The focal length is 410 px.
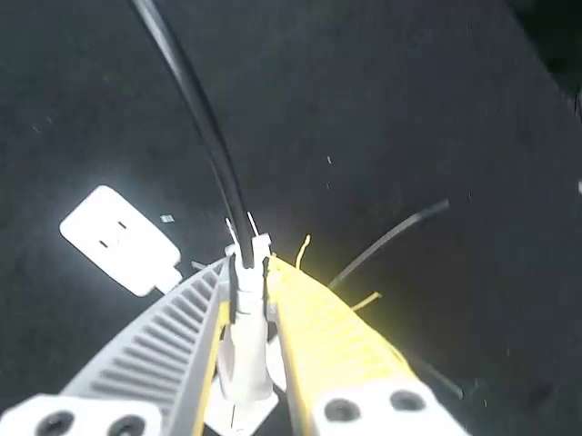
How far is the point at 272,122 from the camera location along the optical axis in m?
0.238

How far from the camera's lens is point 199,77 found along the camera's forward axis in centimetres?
22.9

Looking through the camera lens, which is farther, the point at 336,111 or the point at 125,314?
the point at 336,111

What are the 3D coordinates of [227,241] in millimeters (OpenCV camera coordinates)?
(-29, 16, 229)

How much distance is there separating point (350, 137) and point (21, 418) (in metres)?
0.215

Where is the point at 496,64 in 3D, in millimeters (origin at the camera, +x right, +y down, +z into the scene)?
(143, -97, 274)

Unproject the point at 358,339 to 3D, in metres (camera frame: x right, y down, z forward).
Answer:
(0.018, 0.029, 0.094)

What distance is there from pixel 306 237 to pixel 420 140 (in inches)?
3.76

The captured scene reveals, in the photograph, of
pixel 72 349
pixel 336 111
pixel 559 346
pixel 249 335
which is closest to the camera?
pixel 249 335

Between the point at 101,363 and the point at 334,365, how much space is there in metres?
0.047

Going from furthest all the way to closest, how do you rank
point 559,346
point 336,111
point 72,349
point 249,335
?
point 559,346 > point 336,111 > point 72,349 > point 249,335

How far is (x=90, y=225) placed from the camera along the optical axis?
0.694 ft

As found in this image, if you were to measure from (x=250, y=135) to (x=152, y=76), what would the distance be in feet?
0.198

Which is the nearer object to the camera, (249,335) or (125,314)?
(249,335)

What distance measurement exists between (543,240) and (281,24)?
0.723ft

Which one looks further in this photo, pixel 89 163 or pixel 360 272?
pixel 360 272

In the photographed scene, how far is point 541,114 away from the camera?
0.281 meters

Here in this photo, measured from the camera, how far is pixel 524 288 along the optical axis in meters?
0.274

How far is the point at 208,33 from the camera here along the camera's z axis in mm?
230

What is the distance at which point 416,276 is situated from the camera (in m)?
0.255

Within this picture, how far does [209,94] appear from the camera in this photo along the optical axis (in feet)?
0.754

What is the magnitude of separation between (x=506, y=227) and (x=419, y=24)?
0.464 feet

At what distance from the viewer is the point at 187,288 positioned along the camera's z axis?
0.109m
